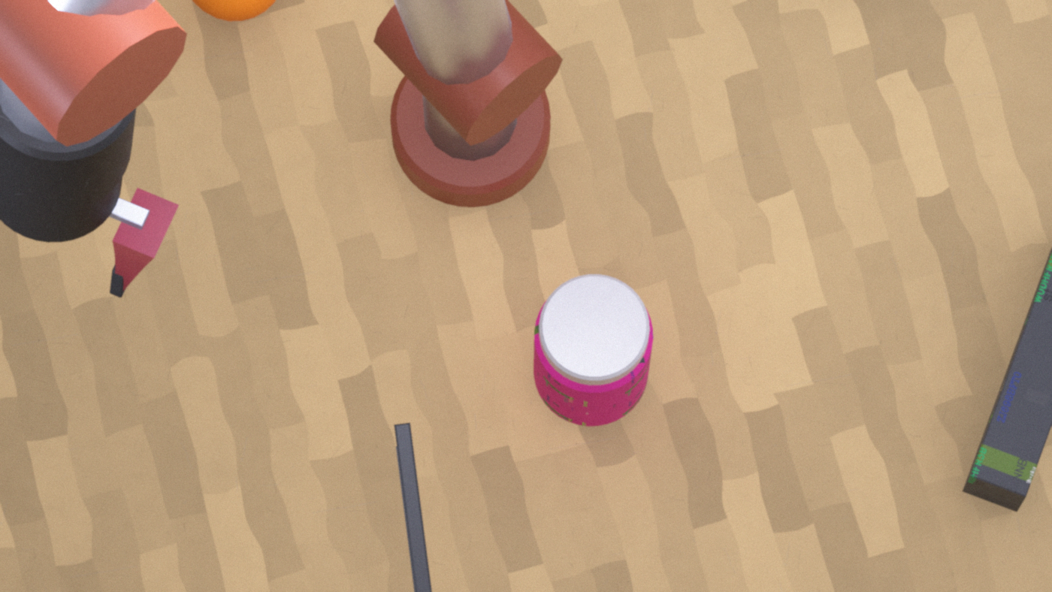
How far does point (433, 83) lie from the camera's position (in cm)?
221.6

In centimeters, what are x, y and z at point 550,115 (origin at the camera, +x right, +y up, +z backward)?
(1.5, 11.3, -236.4)

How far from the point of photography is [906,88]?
94.59 inches

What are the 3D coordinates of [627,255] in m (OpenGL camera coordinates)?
(0.063, 0.025, -2.372)

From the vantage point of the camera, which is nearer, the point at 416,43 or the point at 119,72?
the point at 119,72

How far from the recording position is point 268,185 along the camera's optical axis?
7.821 feet

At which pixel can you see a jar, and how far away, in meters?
[592, 350], 2.241 meters

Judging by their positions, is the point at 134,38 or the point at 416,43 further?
the point at 416,43

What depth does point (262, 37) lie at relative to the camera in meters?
2.410

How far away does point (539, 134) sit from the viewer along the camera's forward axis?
7.732 ft

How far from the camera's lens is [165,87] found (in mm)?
2401

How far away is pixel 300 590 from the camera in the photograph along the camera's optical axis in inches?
91.13

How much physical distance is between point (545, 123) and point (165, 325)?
267 mm

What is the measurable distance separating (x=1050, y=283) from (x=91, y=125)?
0.801m

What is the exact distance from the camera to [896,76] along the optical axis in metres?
2.405

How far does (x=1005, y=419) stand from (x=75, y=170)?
735mm

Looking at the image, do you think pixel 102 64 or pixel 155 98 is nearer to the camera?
pixel 102 64

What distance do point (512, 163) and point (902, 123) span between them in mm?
251
